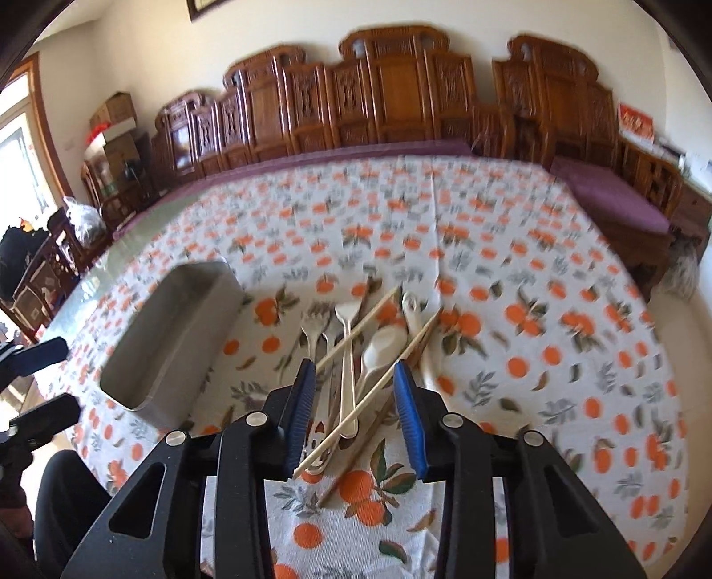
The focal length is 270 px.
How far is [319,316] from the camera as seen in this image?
11.31 inches

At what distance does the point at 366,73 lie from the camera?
3.134ft

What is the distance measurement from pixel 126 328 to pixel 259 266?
0.208m

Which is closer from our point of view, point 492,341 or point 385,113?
point 492,341

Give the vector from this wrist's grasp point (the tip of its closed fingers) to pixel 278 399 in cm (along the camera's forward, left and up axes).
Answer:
(-4.1, 2.7, 0.2)

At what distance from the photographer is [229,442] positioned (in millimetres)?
63

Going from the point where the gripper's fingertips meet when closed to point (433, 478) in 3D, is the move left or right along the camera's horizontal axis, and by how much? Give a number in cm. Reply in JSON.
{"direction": "right", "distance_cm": 2.0}

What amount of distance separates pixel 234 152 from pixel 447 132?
3.829 feet

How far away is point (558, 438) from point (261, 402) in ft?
0.840

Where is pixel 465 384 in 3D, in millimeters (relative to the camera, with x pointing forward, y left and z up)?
(207, -92, -69)

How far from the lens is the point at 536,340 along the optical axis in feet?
0.717

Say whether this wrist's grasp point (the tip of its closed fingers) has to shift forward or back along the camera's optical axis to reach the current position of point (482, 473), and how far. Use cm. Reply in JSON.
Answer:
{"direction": "back", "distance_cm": 7.8}

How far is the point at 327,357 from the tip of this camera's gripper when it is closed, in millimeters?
116

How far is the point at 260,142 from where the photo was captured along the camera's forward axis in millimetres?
1259

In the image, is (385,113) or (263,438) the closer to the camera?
(263,438)

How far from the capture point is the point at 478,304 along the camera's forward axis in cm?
26.2

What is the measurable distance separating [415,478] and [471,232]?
0.315 meters

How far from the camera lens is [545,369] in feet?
0.643

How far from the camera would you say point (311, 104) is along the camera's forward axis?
1.098 meters

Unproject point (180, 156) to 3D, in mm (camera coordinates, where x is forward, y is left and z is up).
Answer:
(1403, 1187, 980)

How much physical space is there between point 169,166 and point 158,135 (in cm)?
28.6

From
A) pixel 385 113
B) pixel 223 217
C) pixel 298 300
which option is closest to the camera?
pixel 298 300

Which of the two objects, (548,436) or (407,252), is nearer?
(548,436)

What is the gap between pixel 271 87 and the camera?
1.073 meters

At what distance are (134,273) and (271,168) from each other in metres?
0.909

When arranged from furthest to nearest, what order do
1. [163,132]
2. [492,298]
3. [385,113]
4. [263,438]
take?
[163,132] > [385,113] > [492,298] > [263,438]

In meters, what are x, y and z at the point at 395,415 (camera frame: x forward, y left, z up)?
(0.200, -0.032, -0.089)
